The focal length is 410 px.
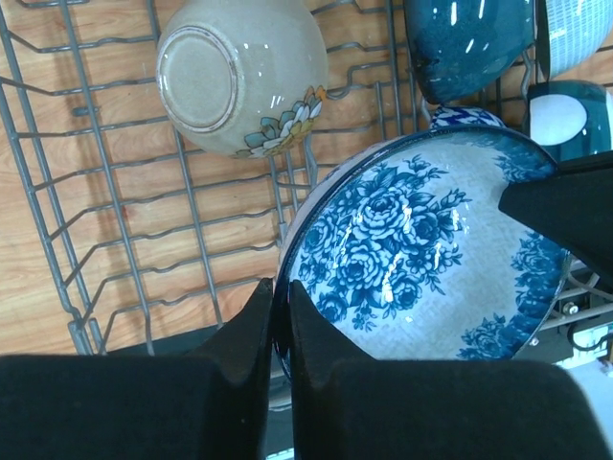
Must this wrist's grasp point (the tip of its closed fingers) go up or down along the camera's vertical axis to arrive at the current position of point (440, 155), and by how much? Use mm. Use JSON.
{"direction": "up", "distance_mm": 48}

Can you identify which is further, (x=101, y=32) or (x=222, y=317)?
(x=222, y=317)

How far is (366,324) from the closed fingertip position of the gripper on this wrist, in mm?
60

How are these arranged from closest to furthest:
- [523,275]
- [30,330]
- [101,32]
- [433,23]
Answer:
1. [523,275]
2. [433,23]
3. [101,32]
4. [30,330]

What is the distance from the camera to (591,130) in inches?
11.57

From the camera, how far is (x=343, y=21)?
1.104ft

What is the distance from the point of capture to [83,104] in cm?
29.9

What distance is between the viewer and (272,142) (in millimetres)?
261

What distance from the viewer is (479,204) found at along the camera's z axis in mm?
176

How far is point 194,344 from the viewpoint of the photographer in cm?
36.4

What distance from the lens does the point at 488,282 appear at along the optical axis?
0.618 feet

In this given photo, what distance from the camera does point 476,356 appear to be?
18.7 cm

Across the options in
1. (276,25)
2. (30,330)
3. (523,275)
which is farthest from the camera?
(30,330)

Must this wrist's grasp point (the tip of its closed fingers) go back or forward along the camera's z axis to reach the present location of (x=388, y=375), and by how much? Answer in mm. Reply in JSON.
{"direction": "back", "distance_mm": 115}

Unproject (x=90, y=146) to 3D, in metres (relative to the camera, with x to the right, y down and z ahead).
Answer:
(-0.166, -0.064, 0.306)

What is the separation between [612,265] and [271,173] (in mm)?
248

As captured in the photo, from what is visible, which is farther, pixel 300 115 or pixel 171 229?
pixel 171 229

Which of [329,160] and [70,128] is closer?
[70,128]

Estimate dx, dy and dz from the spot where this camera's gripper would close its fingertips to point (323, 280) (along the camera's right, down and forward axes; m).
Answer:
(0.017, 0.002, 0.030)

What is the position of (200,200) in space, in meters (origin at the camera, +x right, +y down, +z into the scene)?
(-0.088, -0.024, 0.338)

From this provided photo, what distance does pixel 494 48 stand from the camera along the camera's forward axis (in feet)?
0.872

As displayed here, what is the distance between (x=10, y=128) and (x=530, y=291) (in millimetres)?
265

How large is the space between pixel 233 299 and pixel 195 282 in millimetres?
37

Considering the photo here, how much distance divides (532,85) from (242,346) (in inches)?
13.38

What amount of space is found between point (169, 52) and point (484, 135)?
182mm

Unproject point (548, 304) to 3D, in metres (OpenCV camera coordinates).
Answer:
(0.102, 0.031, 0.179)

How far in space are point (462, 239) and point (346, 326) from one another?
0.211 feet
